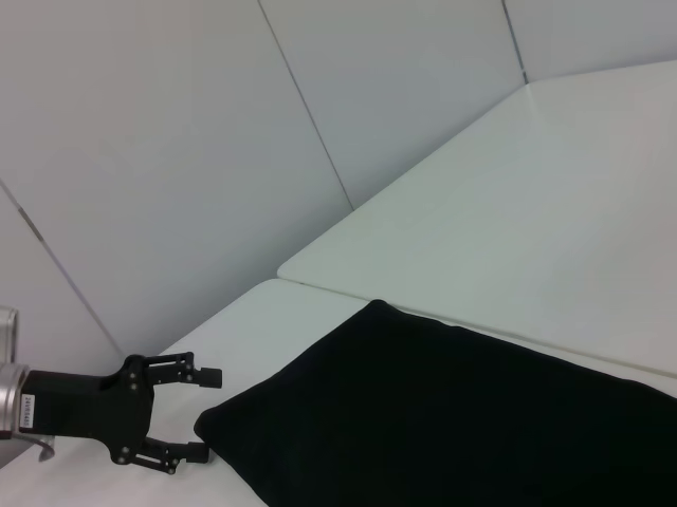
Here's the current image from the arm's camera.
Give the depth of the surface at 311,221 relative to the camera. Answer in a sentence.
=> The surface at 311,221 is at a depth of 0.958 meters.
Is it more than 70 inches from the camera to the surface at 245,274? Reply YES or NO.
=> NO
